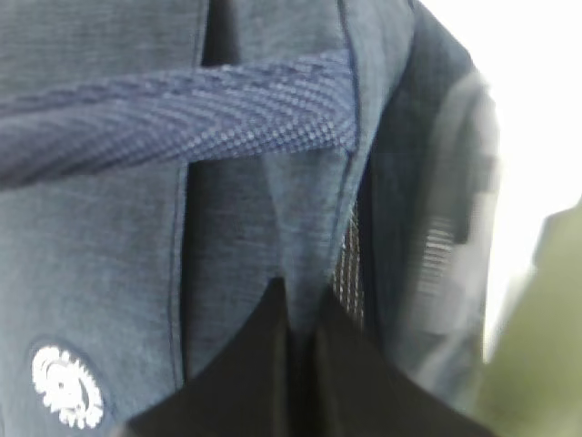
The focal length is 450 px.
Q1. I need to know which of the surface at (x=296, y=299) and the surface at (x=437, y=411) is farther from the camera. Return JSON.
A1. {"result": "surface at (x=296, y=299)"}

Q2. the depth at the surface at (x=356, y=381), in cm? Return JSON.
A2. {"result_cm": 7.2}

Q3. Give the depth of the surface at (x=366, y=404) relative to the camera. In cm, please. Return JSON.
A3. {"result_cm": 6.5}

Q4. What's the straight distance from the surface at (x=437, y=411) over to the surface at (x=366, y=404), in cm? Return JSON.
A4. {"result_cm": 1.0}

Q5. camera to the surface at (x=255, y=346) distance pls
In cm, please. Return JSON.
A5. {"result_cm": 8.3}

